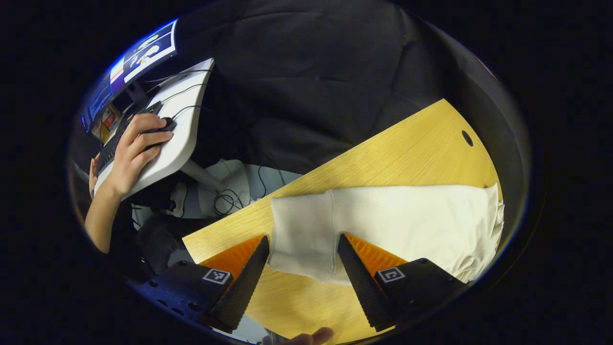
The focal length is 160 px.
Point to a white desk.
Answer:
(184, 129)

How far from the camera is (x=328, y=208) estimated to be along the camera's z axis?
0.148 m

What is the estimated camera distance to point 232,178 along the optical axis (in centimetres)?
127.4

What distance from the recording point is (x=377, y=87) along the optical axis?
0.499 meters

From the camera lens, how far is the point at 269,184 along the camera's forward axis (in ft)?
4.422

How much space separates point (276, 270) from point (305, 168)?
1.192 m

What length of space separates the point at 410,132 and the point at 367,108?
535 millimetres

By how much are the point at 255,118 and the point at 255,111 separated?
72 mm

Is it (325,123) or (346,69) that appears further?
(325,123)

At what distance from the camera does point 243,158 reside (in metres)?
1.306

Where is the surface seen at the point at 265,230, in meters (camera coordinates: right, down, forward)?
(-0.040, 0.062, 0.140)

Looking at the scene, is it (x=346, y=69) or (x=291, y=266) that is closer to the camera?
(x=291, y=266)

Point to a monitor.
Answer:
(138, 53)

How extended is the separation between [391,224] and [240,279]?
158 mm

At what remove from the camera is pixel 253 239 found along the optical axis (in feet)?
0.415

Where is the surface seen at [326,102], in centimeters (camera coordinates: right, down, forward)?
(10.4, -39.5, 64.4)

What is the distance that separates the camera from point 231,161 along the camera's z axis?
1.306m

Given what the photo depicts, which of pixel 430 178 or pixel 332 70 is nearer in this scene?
pixel 430 178

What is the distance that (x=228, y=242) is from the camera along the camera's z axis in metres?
0.131
